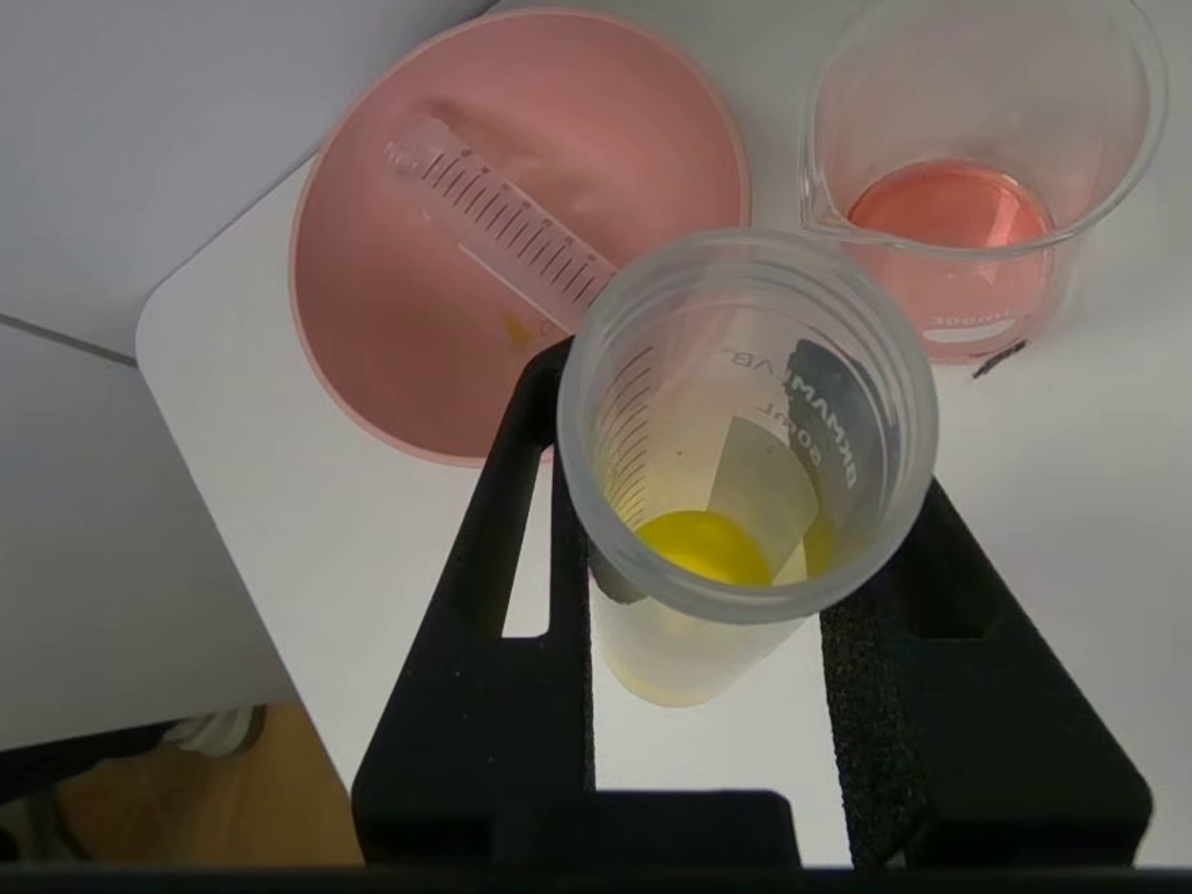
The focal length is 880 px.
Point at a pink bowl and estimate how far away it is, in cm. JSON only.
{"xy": [565, 92], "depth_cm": 30.7}
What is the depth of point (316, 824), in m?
1.12
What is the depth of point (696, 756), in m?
0.29
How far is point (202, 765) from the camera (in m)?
1.19
